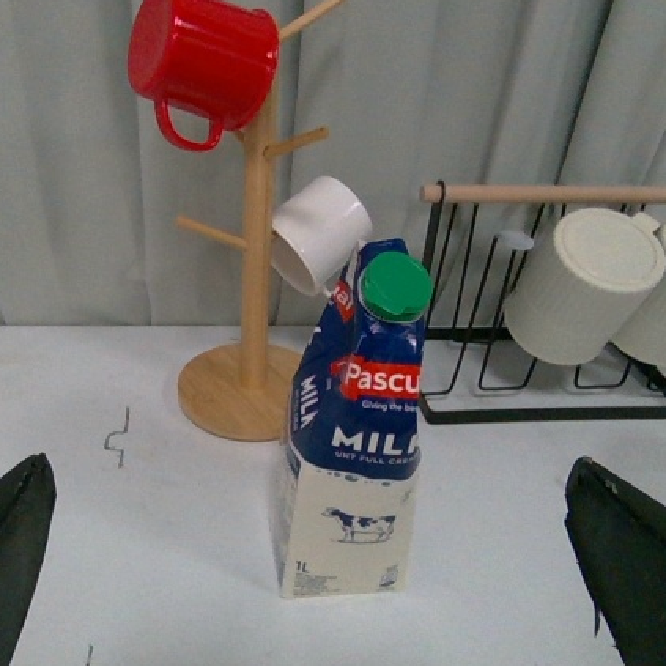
(1) Would you say the milk @ (355, 430) is left or right of the gripper?
Solution: right
(2) How far does the TCP still need to travel forward to reach the level of the milk @ (355, 430) in cm? Leave out the unit.
Solution: 14.9
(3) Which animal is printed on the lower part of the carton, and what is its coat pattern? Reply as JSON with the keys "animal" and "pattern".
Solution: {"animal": "cow", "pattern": "patches"}
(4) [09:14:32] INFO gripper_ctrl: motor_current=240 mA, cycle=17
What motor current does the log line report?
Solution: 240 mA
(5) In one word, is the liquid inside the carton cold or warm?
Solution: Unknown
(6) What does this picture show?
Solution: A carton of Pascual milk with a green cap stands on a white surface, in front of a wooden mug tree holding a red mug and a white mug, with a black wire rack to the right and a grey curtain behind.
